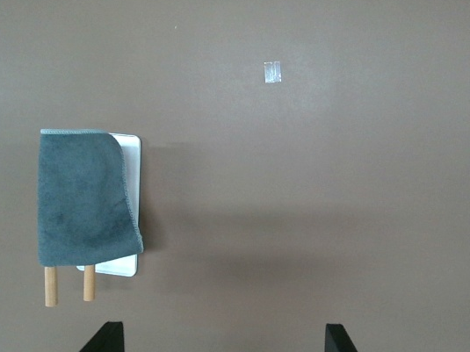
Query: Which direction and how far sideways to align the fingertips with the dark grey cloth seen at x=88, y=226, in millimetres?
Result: left 206 millimetres
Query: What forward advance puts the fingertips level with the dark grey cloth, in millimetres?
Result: 296 millimetres
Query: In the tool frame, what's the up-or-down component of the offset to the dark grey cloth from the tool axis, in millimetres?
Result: up 3 millimetres
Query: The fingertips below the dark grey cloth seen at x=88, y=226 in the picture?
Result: yes
